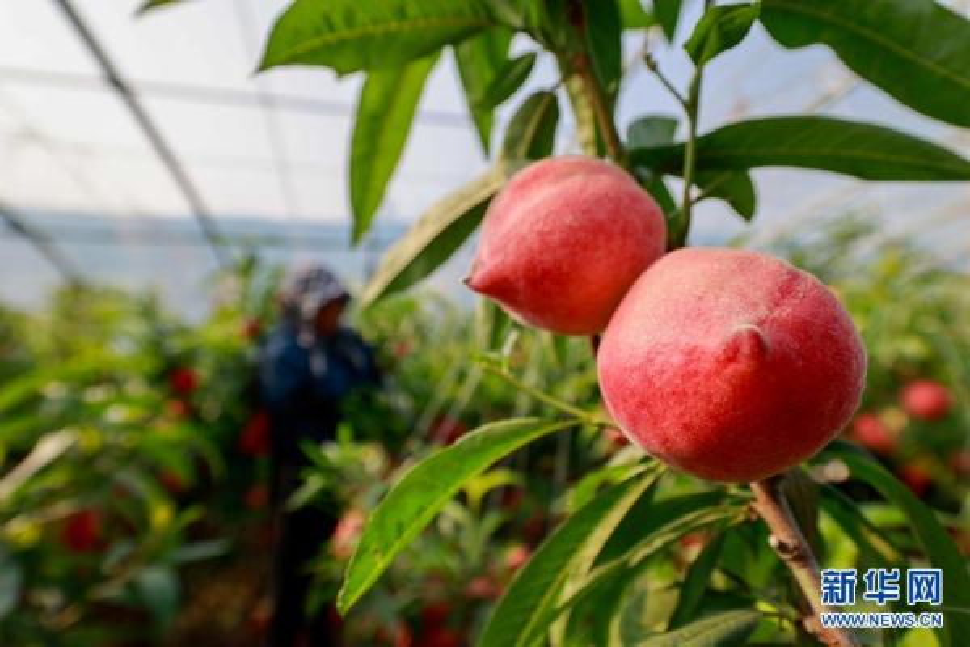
Query: For this image, determine the depth of the sunlit leaf near (430, 497). In mm, please. No need to be exact. Don't use digits.
Result: two hundred thirty-nine millimetres
